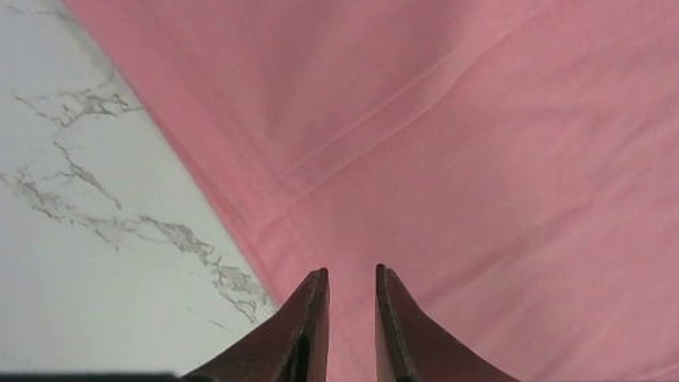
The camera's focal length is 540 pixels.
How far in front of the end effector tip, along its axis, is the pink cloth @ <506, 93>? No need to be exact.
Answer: 10 cm
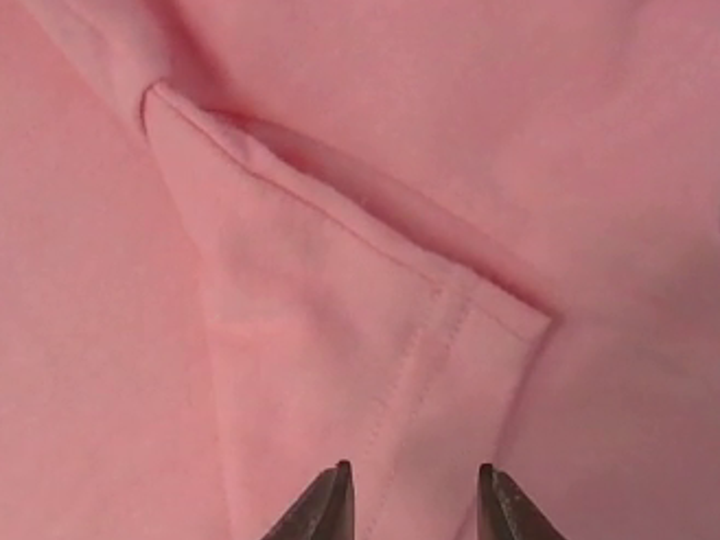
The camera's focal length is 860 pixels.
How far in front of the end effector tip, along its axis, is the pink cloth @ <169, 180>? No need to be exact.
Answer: 6 cm
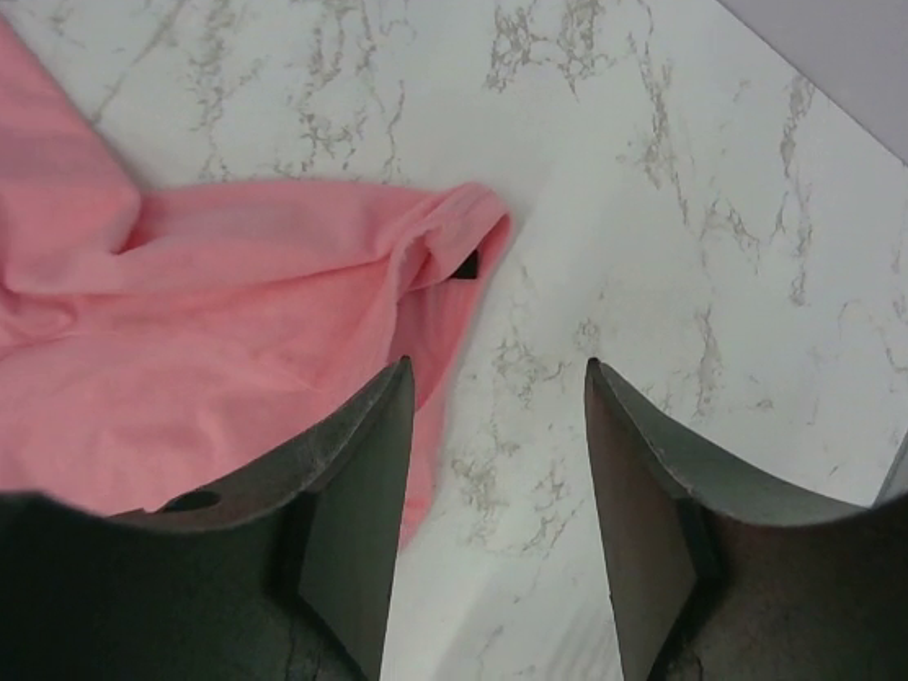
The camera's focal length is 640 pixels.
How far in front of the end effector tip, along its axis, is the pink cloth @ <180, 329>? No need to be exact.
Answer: 11 cm
